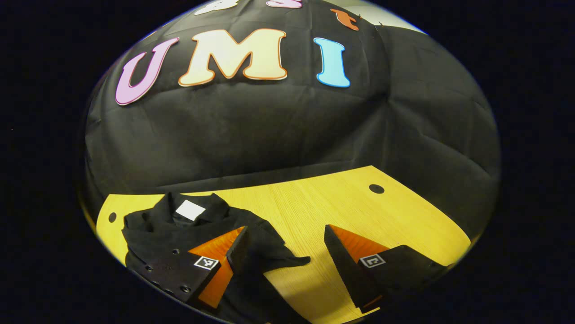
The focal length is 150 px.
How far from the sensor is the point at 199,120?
1.080 ft

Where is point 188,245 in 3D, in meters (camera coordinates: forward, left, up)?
(0.162, 0.175, -0.164)

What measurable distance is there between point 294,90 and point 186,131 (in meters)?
0.37

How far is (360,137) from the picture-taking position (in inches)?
24.39

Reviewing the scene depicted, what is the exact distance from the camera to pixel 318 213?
11.32 inches

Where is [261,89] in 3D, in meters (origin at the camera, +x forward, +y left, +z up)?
(0.370, 0.079, 0.252)

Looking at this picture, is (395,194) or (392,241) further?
(395,194)

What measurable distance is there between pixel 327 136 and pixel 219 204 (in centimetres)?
46.0

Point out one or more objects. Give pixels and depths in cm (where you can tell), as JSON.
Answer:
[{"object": "white neck label", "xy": [190, 210]}, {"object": "yellow wooden table", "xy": [323, 202], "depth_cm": 32.1}, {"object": "black collared garment", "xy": [179, 234]}]

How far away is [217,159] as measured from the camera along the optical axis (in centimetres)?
39.8

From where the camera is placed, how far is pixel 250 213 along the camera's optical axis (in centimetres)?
27.3

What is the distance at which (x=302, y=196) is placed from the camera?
34.8 cm

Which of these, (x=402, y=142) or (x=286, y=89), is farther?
(x=402, y=142)

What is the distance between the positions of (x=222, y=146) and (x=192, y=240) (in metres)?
0.30

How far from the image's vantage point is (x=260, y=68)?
0.34m

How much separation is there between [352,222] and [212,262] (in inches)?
10.79

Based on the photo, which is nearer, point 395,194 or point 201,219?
point 201,219

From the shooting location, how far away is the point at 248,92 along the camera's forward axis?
1.172ft
